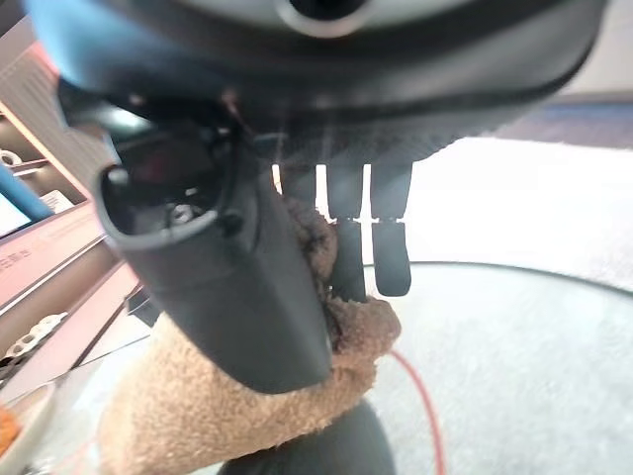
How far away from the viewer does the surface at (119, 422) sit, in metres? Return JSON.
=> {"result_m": 0.13}
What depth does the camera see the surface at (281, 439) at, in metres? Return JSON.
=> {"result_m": 0.13}
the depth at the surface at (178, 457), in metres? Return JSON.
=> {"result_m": 0.12}
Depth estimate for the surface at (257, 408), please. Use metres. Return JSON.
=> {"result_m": 0.12}
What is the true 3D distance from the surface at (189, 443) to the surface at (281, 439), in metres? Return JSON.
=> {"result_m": 0.04}
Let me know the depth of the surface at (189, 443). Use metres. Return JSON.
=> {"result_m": 0.12}
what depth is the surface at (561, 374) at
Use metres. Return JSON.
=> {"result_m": 0.39}
